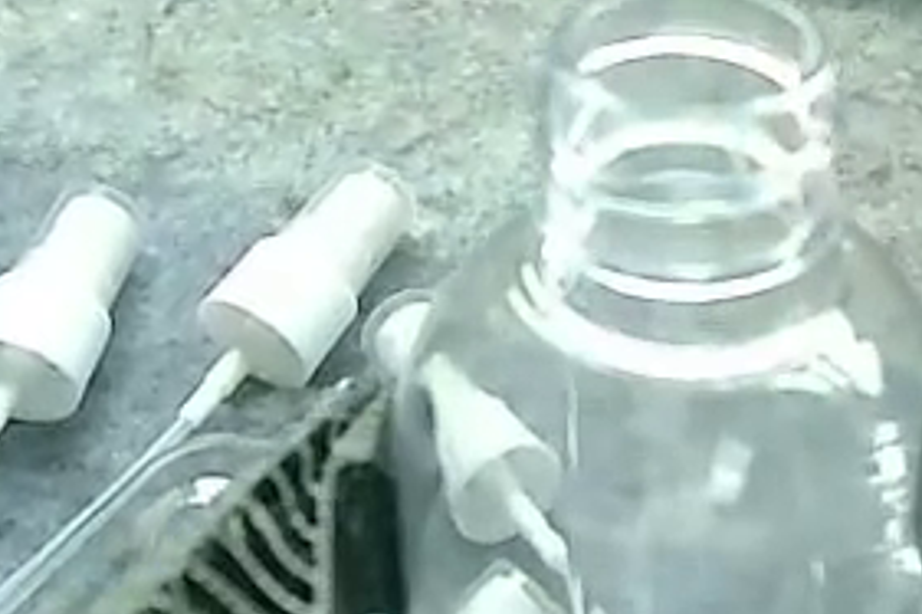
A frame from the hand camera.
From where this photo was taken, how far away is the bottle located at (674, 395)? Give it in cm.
Maybe 10.8 cm.
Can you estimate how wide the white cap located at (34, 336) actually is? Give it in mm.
That'd be about 20 mm.
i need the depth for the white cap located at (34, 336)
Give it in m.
It's roughly 0.253 m from the lens.
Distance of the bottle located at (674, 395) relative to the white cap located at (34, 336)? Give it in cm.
Estimated: 18.1 cm.
